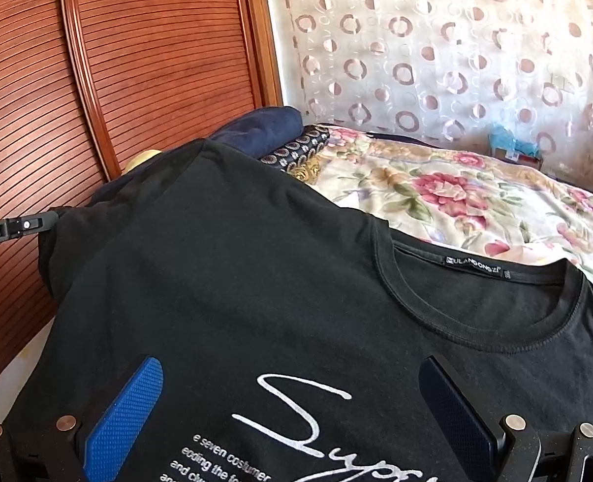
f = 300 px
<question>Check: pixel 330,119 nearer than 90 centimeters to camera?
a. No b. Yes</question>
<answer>a. No</answer>
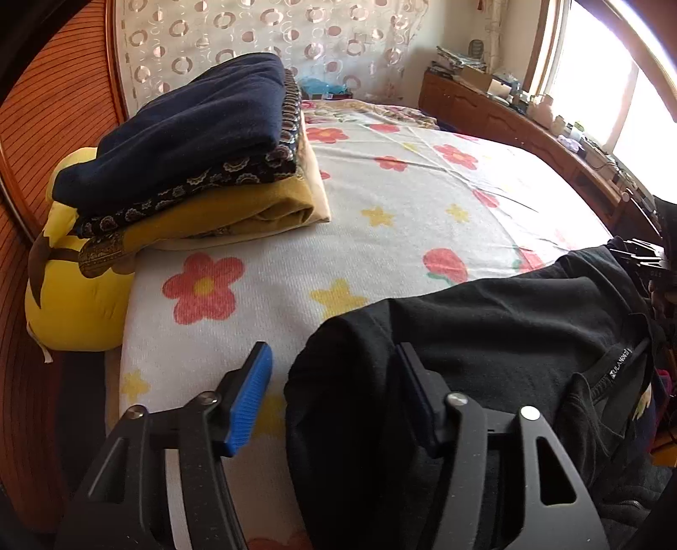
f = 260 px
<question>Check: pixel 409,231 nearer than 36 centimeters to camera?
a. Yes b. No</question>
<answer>a. Yes</answer>
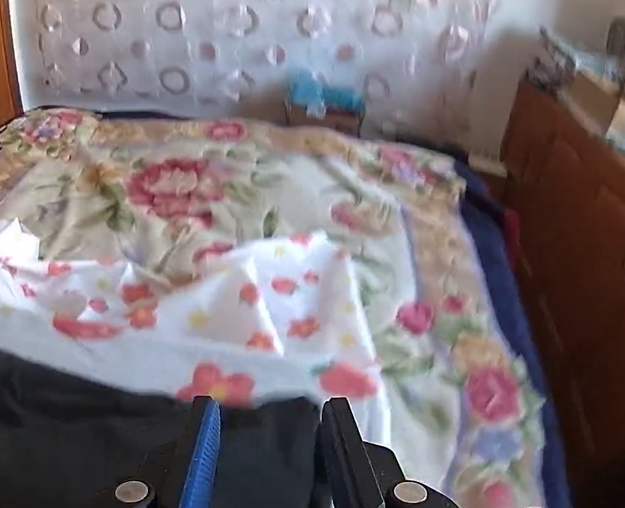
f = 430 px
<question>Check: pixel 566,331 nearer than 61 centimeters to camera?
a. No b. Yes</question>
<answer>a. No</answer>
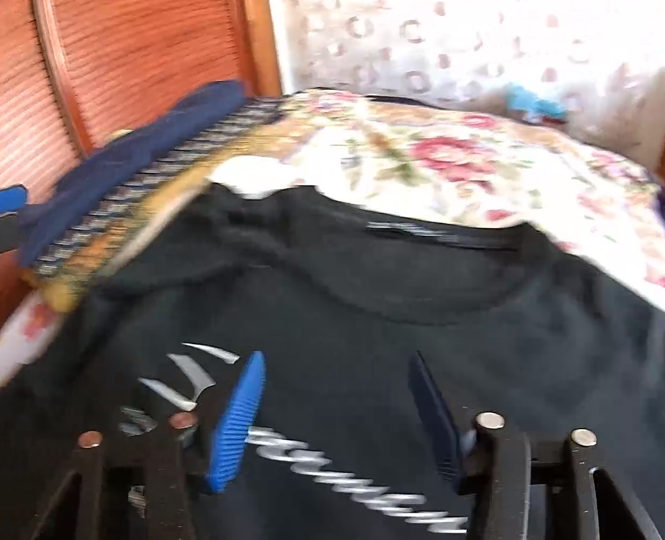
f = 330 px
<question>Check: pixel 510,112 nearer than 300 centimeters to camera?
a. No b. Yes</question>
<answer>b. Yes</answer>
